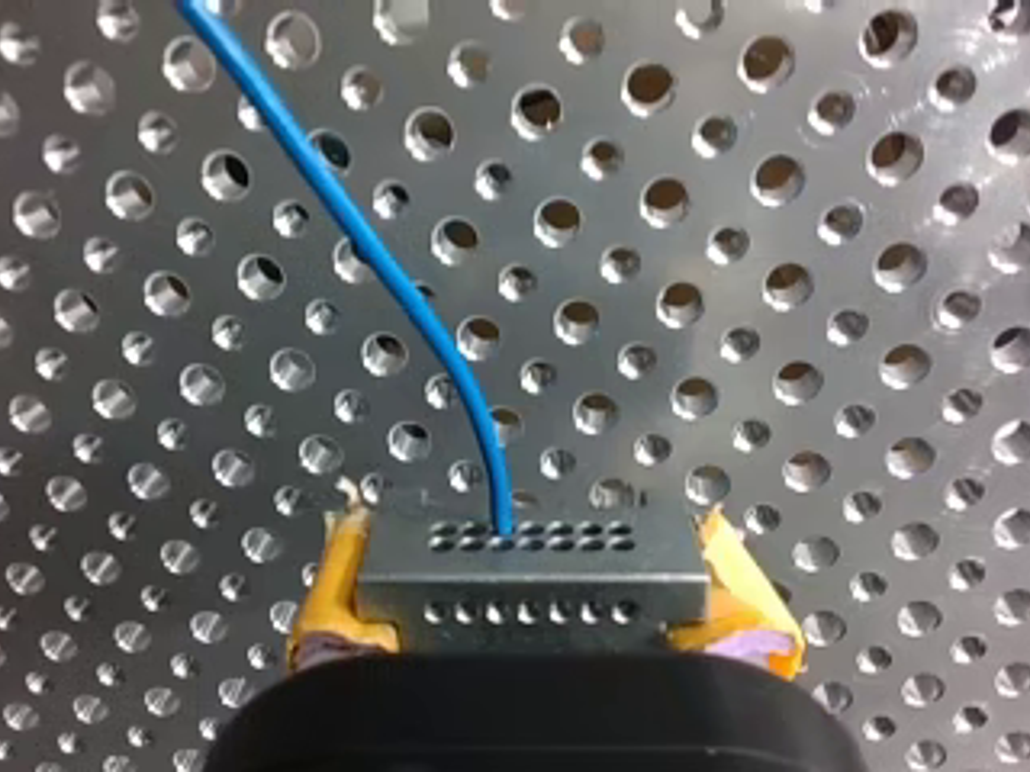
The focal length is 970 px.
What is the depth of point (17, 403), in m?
0.211
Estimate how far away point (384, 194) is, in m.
0.186
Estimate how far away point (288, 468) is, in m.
0.211
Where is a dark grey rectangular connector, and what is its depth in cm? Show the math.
Location: (580, 587)
Endpoints: (362, 570), (706, 591)
Size in pixels = sqrt((706 - 362)^2 + (591 - 570)^2) = 345 px
Real size ≈ 4.3 cm
Depth = focal length * real size / size in pixels = 970 * 4.3 / 345 = 12.1 cm
